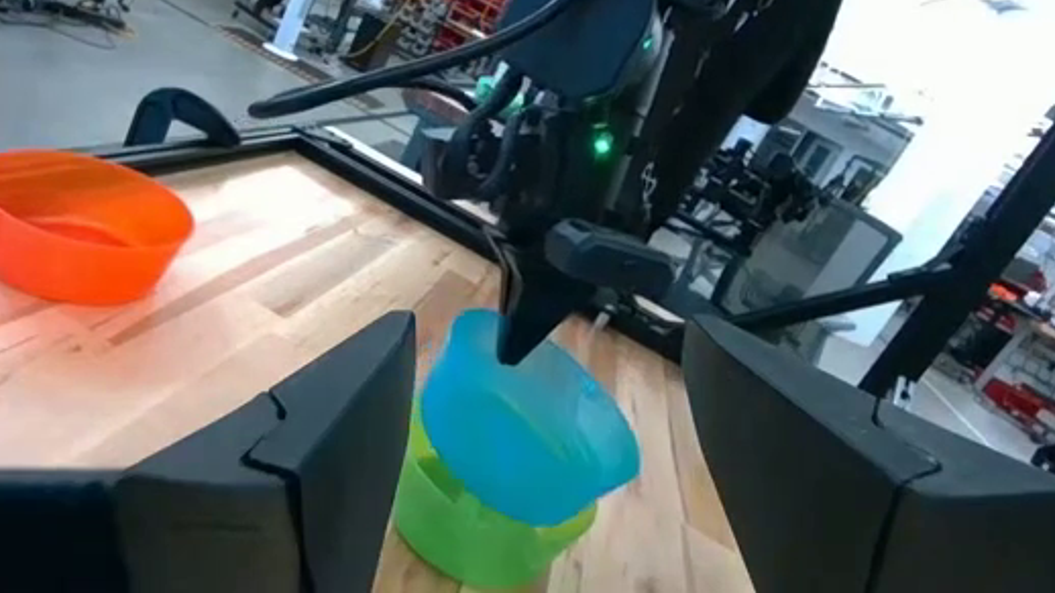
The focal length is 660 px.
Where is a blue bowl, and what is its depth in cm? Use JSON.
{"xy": [526, 426], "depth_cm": 30.9}
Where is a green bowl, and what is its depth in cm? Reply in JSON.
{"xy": [485, 549], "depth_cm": 32.2}
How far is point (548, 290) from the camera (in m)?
0.342
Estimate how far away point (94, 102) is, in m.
3.026
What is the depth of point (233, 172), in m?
0.669
